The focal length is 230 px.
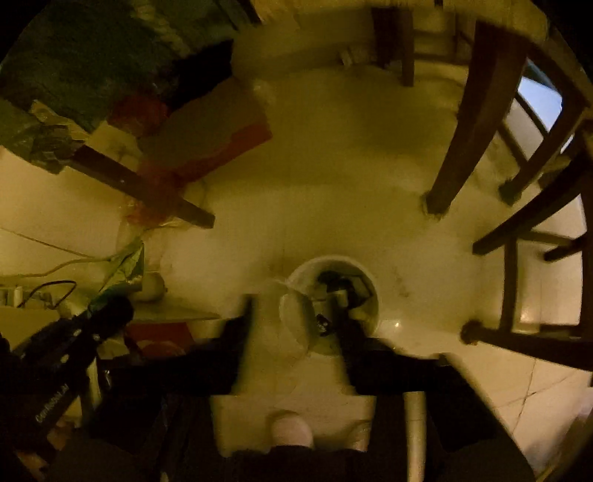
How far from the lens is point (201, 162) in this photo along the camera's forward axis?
25.43 inches

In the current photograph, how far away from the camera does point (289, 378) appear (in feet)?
1.610

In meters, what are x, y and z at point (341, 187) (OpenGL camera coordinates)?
(0.129, 0.143, -0.549)

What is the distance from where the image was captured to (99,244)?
63.4cm

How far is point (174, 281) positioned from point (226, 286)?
0.208 meters

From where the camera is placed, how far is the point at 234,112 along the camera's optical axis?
527mm

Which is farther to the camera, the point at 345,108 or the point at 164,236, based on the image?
the point at 164,236

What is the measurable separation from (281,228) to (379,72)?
2.247ft

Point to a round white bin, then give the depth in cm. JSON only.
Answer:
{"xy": [375, 297], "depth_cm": 34.6}

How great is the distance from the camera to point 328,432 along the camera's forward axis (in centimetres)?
42.5

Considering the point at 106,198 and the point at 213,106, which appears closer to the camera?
the point at 213,106

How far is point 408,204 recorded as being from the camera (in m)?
0.485

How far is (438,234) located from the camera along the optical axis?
0.445 m

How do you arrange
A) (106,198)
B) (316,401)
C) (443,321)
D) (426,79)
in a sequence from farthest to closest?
(106,198)
(426,79)
(316,401)
(443,321)

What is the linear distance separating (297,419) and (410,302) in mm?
394

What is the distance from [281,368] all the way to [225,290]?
250 mm

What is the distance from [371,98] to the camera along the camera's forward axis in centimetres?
59.0

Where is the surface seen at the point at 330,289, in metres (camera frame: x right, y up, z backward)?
(0.076, -0.087, -0.430)
